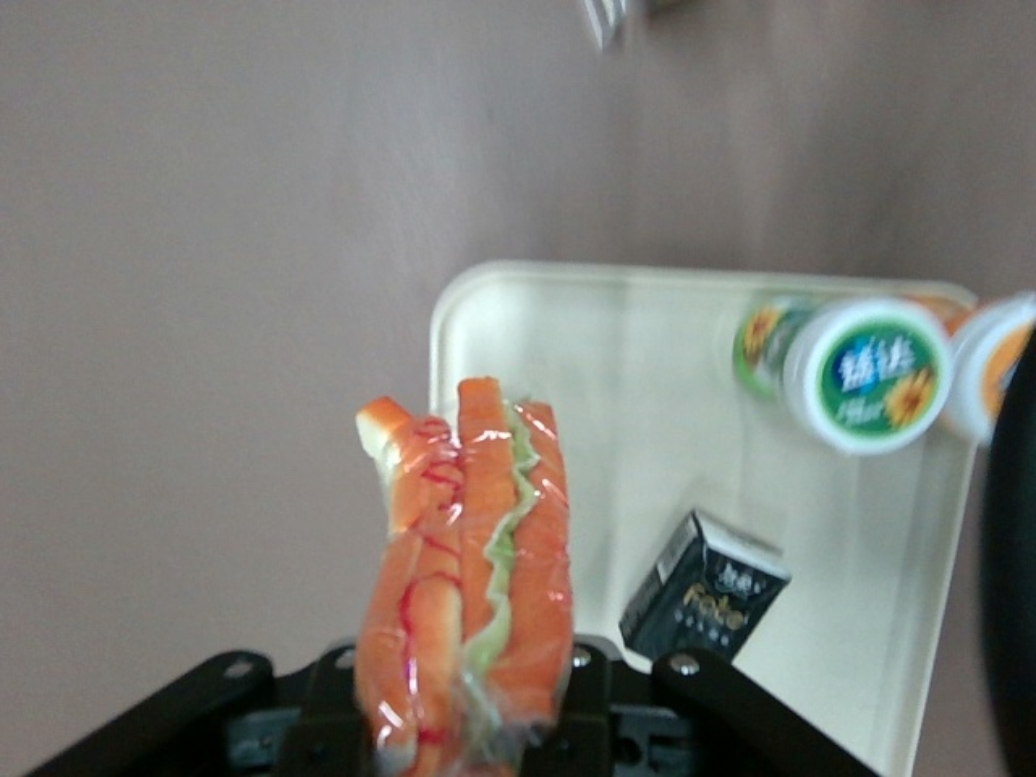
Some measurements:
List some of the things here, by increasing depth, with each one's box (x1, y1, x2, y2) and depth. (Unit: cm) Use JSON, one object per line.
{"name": "white lid plastic canister", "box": [944, 293, 1036, 445], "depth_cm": 21.7}
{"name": "white lid plastic canister", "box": [782, 298, 952, 455], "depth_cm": 21.8}
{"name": "black small box", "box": [620, 508, 792, 660], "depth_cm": 29.2}
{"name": "white tray", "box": [431, 262, 974, 775], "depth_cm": 30.1}

